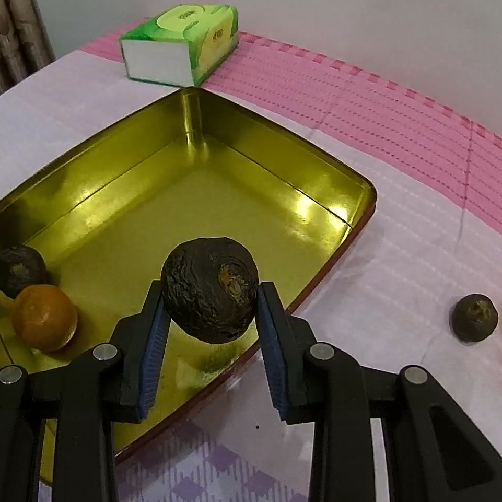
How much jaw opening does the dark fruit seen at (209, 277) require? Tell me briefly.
The dark fruit seen at (209, 277): about 3.2 centimeters.
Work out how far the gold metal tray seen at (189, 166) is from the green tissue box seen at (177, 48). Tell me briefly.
About 14.2 centimeters, straight-line.
